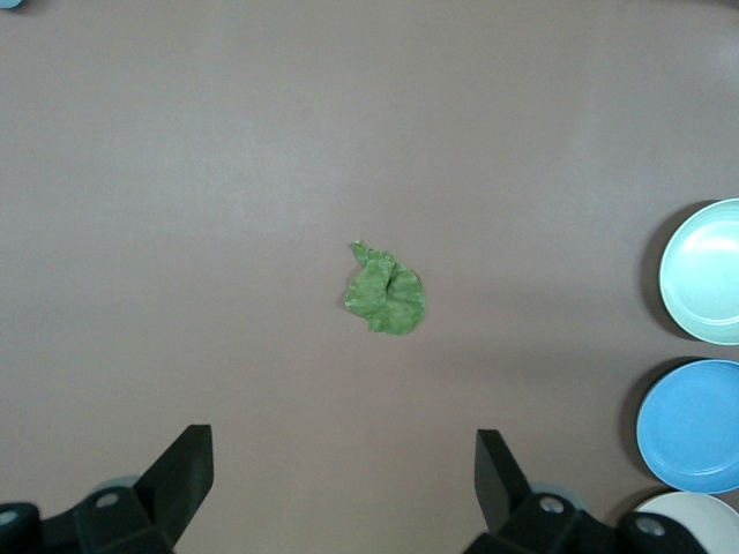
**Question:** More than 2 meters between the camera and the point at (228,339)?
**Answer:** no

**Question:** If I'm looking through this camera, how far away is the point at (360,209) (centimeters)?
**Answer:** ~62.2 centimeters

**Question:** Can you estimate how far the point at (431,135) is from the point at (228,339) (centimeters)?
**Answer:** ~40.6 centimeters

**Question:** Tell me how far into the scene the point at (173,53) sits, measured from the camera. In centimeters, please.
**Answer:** ~60.3 centimeters

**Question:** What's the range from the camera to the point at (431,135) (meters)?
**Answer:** ~0.607 meters

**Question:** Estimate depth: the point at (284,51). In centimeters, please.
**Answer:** ~59.9 centimeters

